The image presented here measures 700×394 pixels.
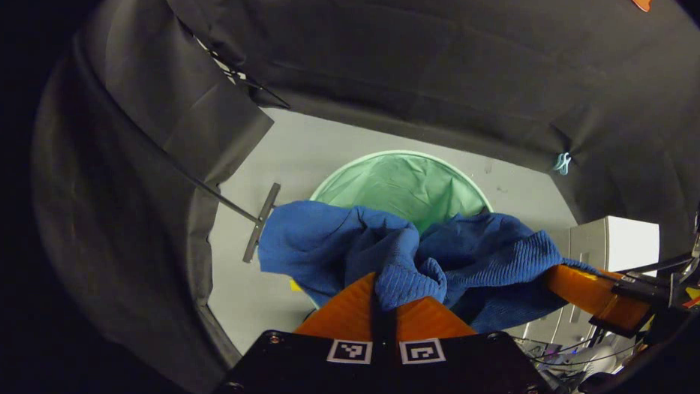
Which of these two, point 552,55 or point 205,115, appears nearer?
point 552,55

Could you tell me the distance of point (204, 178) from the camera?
0.84 meters

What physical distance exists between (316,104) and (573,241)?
965 mm

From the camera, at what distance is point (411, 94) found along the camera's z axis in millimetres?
700

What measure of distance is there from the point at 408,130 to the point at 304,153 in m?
0.43

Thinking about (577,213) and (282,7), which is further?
(577,213)

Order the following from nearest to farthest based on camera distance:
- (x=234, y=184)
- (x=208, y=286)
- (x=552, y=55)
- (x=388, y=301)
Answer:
(x=388, y=301) < (x=552, y=55) < (x=208, y=286) < (x=234, y=184)

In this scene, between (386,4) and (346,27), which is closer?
(386,4)

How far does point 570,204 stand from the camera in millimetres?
860

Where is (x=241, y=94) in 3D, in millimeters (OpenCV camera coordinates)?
(-417, -406, 748)

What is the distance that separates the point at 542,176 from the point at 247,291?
142.6cm

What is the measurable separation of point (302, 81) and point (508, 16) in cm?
67.4

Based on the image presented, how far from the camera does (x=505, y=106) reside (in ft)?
2.04

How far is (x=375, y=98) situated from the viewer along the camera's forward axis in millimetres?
753

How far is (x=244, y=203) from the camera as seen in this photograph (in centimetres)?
90.3

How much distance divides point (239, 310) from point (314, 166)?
2.363 ft

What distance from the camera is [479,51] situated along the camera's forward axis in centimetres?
45.3

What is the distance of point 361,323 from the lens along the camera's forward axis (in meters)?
0.10

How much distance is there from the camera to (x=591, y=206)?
2.485ft

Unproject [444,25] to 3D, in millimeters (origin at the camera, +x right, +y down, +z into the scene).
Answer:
(214, -473, 405)

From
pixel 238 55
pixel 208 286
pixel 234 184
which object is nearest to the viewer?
pixel 238 55

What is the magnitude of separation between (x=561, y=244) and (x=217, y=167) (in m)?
1.19

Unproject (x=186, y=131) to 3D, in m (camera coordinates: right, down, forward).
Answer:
(-0.575, -0.226, 0.655)
